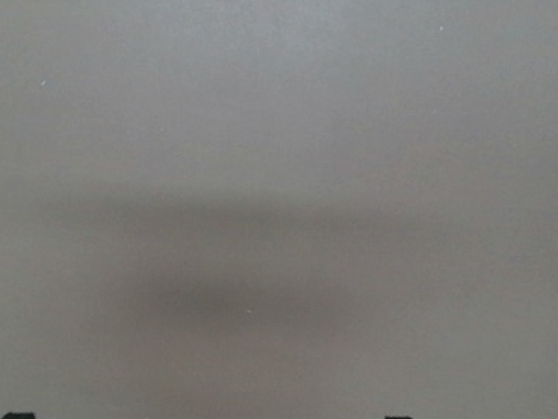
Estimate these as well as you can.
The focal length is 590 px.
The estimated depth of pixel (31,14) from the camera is 52.1 centimetres.
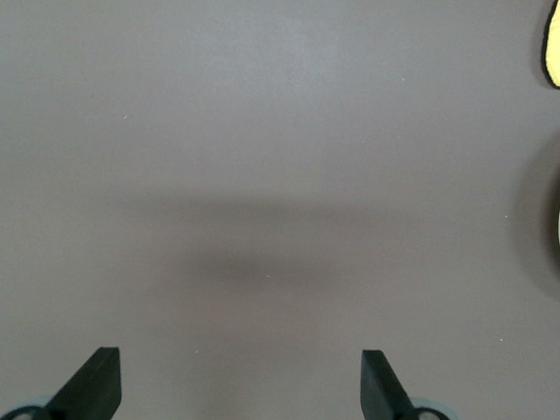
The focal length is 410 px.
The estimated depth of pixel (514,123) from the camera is 54.9 centimetres.
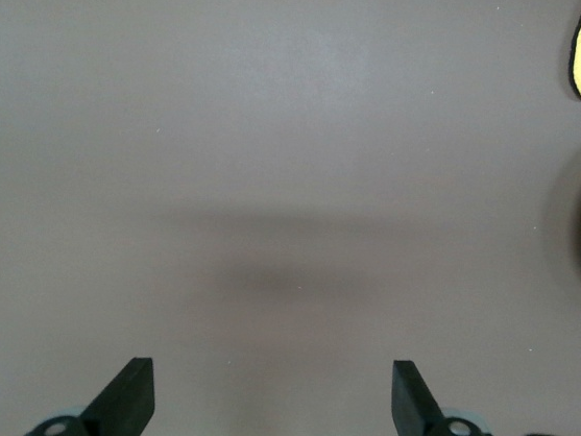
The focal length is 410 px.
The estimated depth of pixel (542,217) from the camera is 55.7 centimetres.
